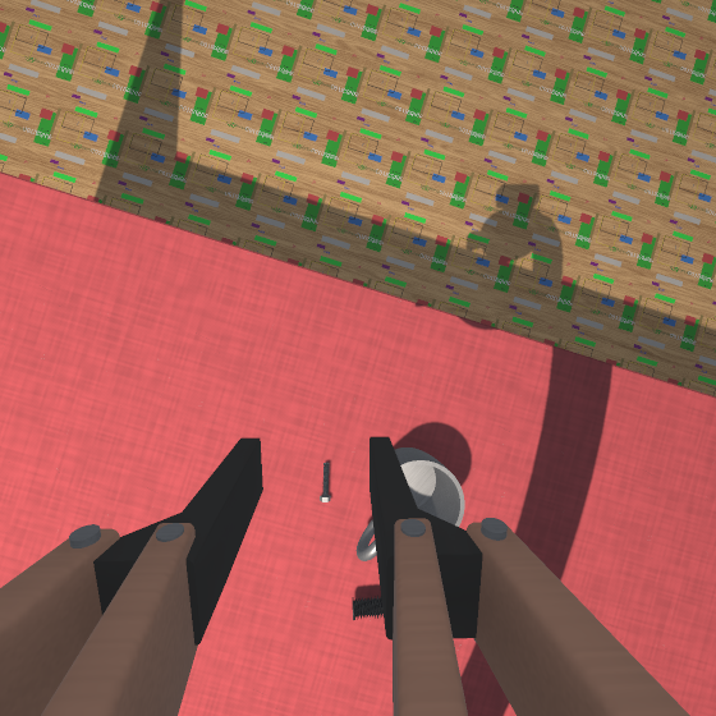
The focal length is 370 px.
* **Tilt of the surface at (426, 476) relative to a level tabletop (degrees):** 0 deg
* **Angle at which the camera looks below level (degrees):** 88 deg
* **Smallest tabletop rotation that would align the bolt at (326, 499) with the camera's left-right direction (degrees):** 88 deg
